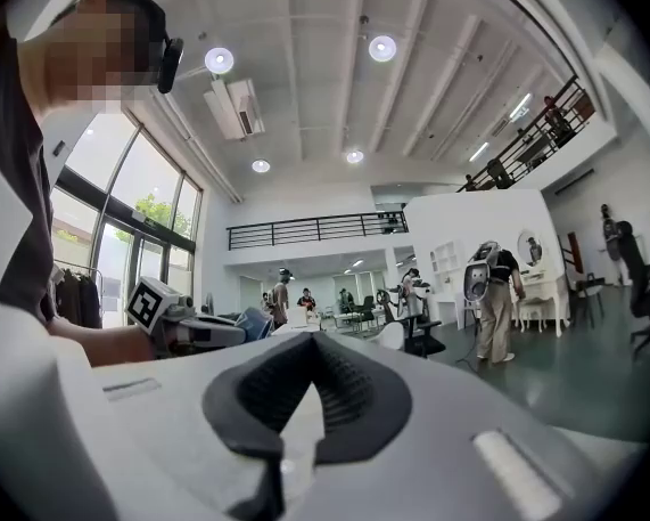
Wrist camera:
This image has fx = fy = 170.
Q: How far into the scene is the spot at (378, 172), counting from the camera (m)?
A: around 6.23m
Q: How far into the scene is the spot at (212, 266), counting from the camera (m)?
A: around 4.43m
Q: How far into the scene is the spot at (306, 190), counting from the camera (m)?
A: around 5.91m
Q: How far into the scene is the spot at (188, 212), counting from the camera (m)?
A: around 3.96m
